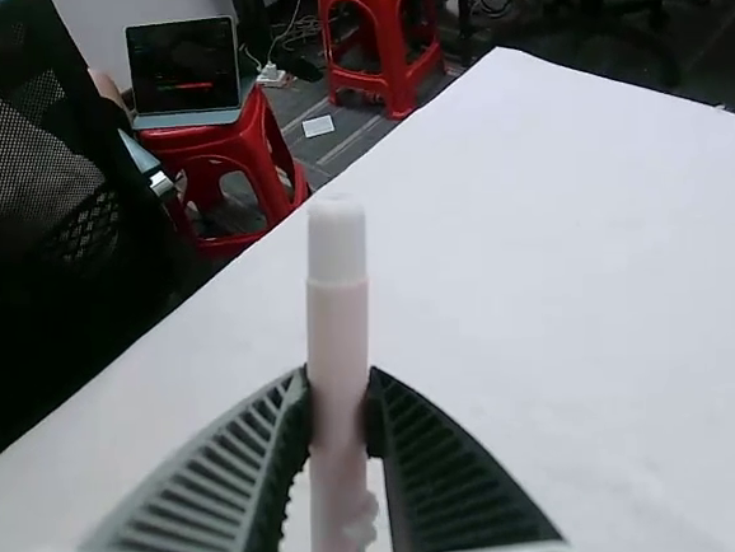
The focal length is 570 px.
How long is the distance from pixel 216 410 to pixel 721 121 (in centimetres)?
54.7

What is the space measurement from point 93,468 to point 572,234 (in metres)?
0.45

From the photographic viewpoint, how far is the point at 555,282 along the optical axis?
0.48 m

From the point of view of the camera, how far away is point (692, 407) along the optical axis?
1.292ft

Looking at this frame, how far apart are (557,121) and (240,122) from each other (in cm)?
103.5

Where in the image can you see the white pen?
(336, 288)

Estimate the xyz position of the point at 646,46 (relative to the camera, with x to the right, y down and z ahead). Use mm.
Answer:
(968, -796, 2015)

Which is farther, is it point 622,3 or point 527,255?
point 622,3

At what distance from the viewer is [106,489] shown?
44.0 cm

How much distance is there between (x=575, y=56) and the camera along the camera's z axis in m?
2.07

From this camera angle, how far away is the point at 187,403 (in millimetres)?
476

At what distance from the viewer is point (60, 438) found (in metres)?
0.48

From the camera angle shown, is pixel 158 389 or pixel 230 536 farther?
pixel 158 389

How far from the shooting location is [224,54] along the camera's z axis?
144.6cm

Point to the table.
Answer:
[561,263]

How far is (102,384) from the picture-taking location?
20.01 inches

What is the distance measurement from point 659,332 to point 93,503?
0.45 metres

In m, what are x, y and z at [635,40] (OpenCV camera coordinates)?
(0.947, -0.835, 2.057)

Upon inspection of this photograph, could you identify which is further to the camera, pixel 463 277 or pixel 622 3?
pixel 622 3
